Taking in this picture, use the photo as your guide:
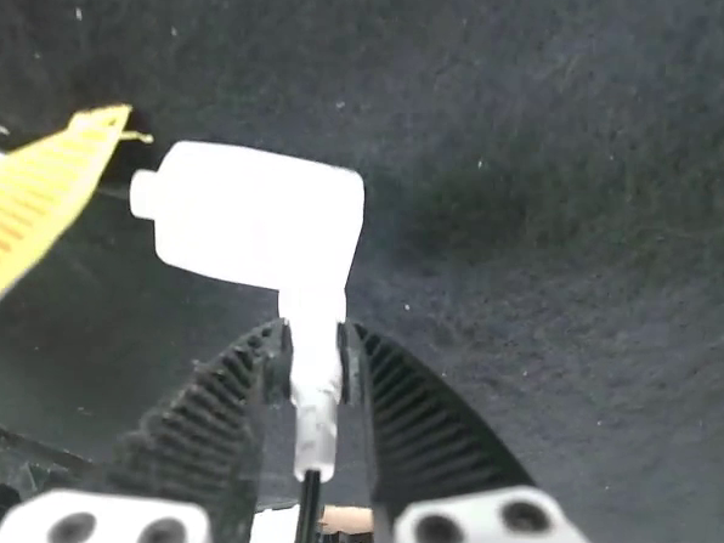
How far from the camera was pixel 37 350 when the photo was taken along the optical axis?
18.9 cm

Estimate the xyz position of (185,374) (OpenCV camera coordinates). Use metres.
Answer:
(-0.062, 0.036, 0.193)

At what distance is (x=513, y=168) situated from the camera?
0.134m

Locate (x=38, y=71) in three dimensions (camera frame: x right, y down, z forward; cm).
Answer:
(-7.3, -4.5, 12.2)

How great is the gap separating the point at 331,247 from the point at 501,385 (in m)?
0.090

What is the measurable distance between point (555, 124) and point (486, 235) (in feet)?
0.110

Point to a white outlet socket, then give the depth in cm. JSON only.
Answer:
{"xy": [264, 226], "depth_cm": 12.9}

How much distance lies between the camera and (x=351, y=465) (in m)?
0.223

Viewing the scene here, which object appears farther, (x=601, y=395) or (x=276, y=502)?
(x=276, y=502)

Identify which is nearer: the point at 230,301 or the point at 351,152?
the point at 351,152

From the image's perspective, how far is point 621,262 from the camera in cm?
15.1

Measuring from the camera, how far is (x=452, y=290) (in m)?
0.160

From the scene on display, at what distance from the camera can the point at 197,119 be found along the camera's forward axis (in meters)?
0.129

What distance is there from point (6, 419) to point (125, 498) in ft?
0.590

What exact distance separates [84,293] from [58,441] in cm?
9.5

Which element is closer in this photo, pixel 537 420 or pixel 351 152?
pixel 351 152

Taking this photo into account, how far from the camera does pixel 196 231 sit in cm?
13.2

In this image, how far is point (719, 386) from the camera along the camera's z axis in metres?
0.182
